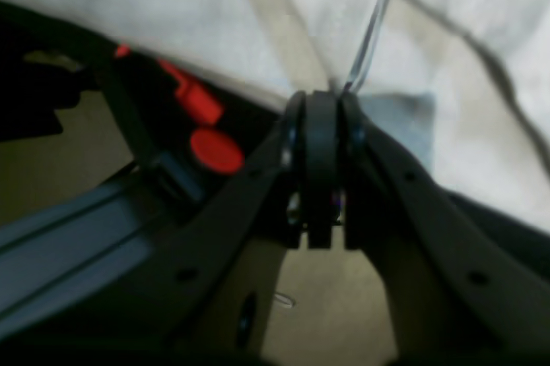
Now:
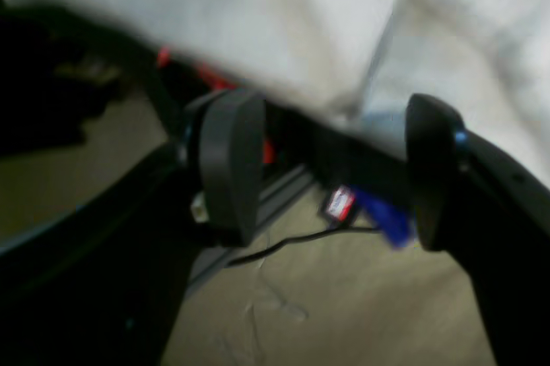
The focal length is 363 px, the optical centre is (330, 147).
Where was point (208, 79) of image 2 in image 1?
[181, 81]
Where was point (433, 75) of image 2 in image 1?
[423, 76]
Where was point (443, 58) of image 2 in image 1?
[433, 58]
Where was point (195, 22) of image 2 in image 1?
[163, 19]
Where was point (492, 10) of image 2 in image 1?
[487, 6]
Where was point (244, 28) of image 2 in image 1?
[217, 25]
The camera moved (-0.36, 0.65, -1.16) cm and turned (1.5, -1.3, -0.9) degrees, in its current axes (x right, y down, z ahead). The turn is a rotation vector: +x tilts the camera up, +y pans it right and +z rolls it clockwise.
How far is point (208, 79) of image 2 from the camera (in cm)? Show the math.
In image 1: (181, 81)
Lens distortion: small
Without the rotation = (181, 81) rotated by (-1.5, 1.3, 0.9) degrees = (192, 89)
Parallax in x = 192 - 208 = -16 px
Pixels from centre = 192 - 330 = -138 px
Depth = (focal length * move right - pixels from centre * move ahead) / parallax = (363 * (-0.36) - (-138) * (-1.16)) / (-16) = (-130.68 - 160.08) / (-16) = -290.76 / (-16) = 18.2 cm
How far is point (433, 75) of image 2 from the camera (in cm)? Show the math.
In image 1: (423, 76)
Lens distortion: small
Without the rotation = (423, 76) rotated by (-1.5, 1.3, 0.9) degrees = (432, 87)
Parallax in y = 87 - 75 = 12 px
Pixels from centre = 87 - 147 = -60 px
Depth = (focal length * move down - pixels from centre * move ahead) / parallax = (363 * 0.65 - (-60) * (-1.16)) / 12 = (235.95 - 69.6) / 12 = 166.35 / 12 = 13.9 cm
